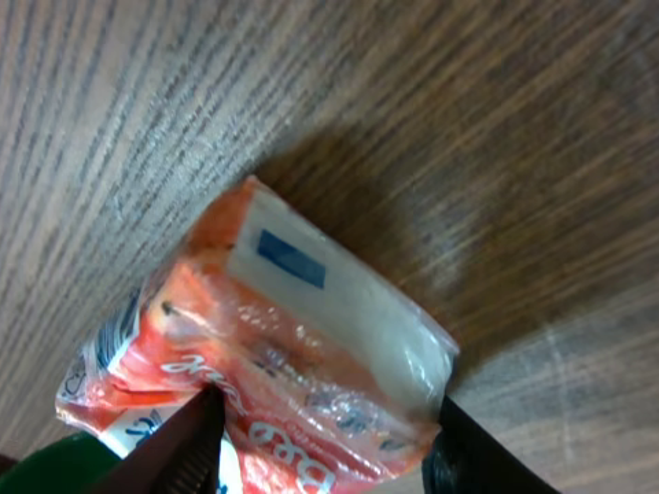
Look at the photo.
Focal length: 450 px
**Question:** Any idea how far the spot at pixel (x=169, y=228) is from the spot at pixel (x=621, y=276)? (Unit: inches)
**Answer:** 3.3

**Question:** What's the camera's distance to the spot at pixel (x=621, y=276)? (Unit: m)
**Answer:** 0.072

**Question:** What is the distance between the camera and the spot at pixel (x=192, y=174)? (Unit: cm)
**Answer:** 8.2

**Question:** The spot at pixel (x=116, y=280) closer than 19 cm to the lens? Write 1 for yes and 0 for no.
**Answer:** 1

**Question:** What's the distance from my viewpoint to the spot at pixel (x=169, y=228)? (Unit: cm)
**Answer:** 9.1

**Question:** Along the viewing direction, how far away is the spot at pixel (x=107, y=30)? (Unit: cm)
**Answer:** 7.1

